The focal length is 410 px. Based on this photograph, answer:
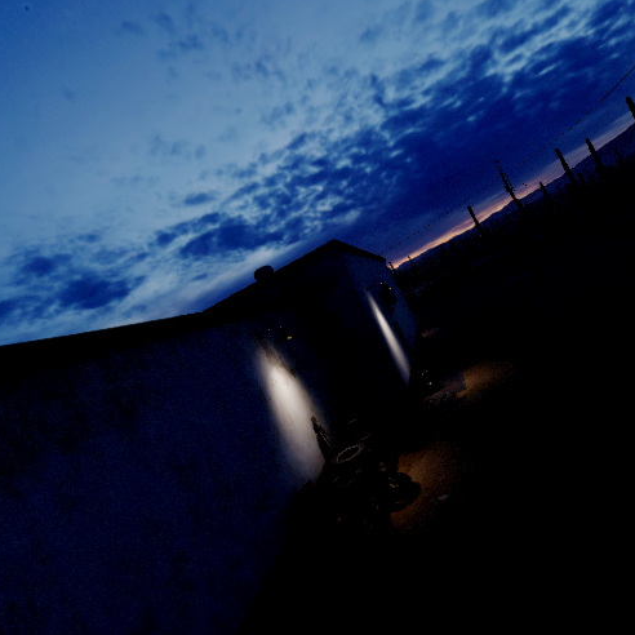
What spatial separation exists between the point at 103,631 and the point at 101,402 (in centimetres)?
186

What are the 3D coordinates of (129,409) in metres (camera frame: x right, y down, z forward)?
(-1.96, 0.97, 4.44)

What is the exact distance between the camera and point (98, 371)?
170 inches

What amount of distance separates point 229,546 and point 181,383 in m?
1.98

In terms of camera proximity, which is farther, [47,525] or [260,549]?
[260,549]

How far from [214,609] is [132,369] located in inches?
102

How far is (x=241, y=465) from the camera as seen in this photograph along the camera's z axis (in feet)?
18.7

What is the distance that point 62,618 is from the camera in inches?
121

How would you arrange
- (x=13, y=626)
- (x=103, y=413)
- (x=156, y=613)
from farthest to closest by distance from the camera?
(x=103, y=413) > (x=156, y=613) > (x=13, y=626)

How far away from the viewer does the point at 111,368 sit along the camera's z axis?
14.7ft

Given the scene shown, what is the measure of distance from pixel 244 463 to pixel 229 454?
33 cm

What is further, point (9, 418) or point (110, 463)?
point (110, 463)

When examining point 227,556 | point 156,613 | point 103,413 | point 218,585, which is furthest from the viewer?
point 227,556

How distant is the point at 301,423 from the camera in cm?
792

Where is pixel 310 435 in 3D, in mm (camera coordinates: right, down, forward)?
(-129, 2291, 8048)

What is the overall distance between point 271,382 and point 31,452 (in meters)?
4.45

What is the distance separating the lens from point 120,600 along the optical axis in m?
3.48

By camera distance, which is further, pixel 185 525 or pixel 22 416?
pixel 185 525

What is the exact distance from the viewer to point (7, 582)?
2.88 m

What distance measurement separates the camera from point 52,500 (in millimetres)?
3363

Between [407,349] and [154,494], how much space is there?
1185 centimetres

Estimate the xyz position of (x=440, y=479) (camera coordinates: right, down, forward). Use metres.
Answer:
(2.10, 2.76, 6.98)

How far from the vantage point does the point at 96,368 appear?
430 centimetres
